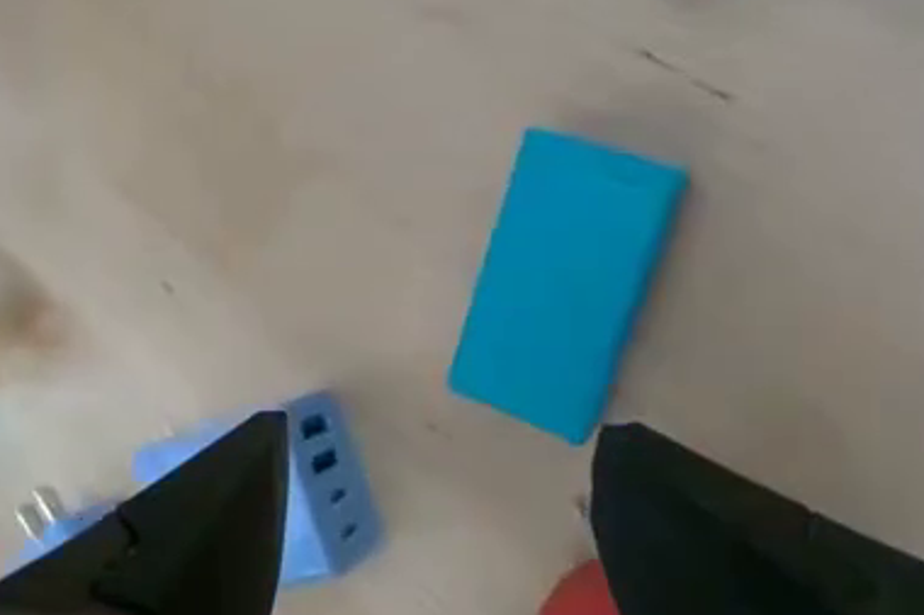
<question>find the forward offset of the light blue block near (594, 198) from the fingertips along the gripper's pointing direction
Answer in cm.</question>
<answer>6.2 cm from the fingertips.</answer>
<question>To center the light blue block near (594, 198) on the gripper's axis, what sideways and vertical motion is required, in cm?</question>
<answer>Move the gripper 3.5 cm to the right and 2.1 cm up.</answer>
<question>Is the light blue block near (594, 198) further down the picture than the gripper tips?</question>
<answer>No.</answer>
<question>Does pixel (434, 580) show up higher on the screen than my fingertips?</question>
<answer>No.</answer>
